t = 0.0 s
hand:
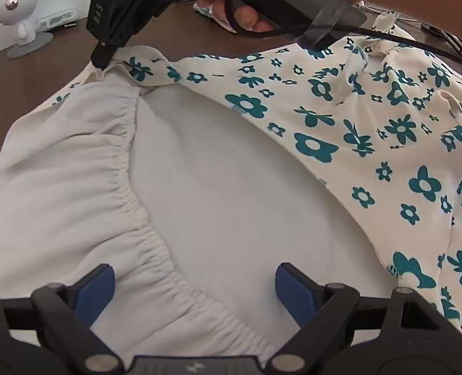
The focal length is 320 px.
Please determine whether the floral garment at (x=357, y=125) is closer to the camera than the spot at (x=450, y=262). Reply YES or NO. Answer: NO
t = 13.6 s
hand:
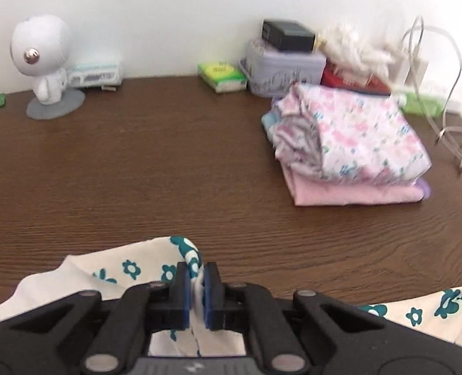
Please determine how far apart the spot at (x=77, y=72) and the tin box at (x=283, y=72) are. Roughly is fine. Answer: 285mm
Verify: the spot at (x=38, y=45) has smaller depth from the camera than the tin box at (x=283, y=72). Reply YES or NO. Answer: YES
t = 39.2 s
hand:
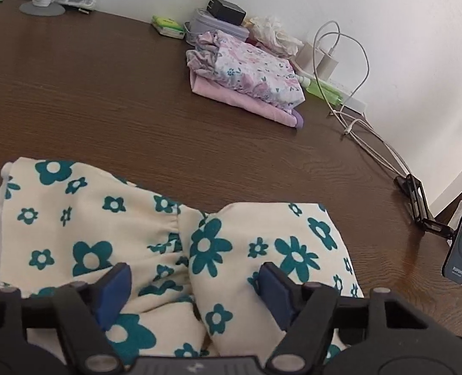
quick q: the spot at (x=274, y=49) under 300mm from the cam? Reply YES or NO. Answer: NO
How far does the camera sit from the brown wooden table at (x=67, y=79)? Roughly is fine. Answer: 307mm
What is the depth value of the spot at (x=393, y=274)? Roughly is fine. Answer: 322mm
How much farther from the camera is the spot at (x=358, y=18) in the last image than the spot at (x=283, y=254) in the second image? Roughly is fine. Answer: 361mm
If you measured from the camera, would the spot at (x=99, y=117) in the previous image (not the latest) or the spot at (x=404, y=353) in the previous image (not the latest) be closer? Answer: the spot at (x=404, y=353) in the previous image (not the latest)
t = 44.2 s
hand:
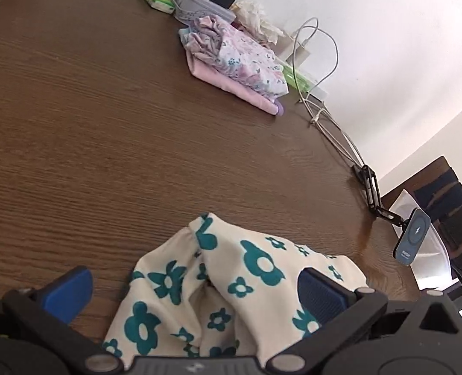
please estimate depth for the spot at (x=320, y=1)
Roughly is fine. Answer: 630mm
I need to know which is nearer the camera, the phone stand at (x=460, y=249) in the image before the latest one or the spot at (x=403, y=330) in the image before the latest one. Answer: the spot at (x=403, y=330) in the image before the latest one
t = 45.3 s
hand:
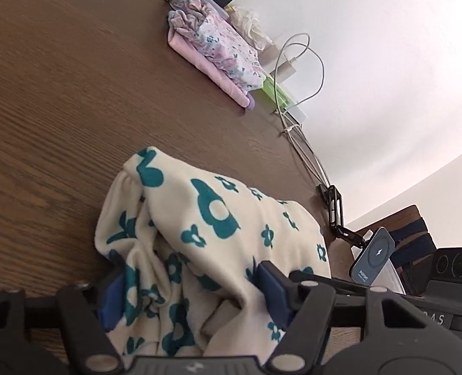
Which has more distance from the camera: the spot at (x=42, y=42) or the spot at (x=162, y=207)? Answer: the spot at (x=42, y=42)
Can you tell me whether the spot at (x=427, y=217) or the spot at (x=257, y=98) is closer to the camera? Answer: the spot at (x=257, y=98)
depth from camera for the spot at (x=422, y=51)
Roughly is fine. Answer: 744mm
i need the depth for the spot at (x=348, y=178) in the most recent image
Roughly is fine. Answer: 1150mm
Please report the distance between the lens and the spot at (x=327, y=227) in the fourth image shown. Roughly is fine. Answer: 397mm
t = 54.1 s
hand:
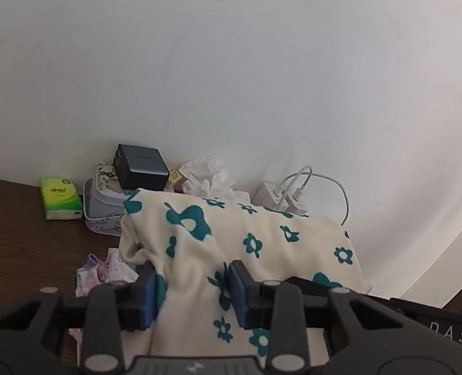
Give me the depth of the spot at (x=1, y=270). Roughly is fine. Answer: 259mm
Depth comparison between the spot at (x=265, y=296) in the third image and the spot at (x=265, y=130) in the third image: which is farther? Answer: the spot at (x=265, y=130) in the third image
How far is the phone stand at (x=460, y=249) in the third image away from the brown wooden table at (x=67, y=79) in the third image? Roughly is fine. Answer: 529mm
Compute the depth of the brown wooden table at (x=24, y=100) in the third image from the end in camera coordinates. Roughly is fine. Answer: 209mm
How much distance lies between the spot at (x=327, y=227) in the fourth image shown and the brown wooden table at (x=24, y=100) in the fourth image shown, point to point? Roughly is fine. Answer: 365mm
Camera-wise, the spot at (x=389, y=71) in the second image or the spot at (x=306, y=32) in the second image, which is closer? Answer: the spot at (x=306, y=32) in the second image
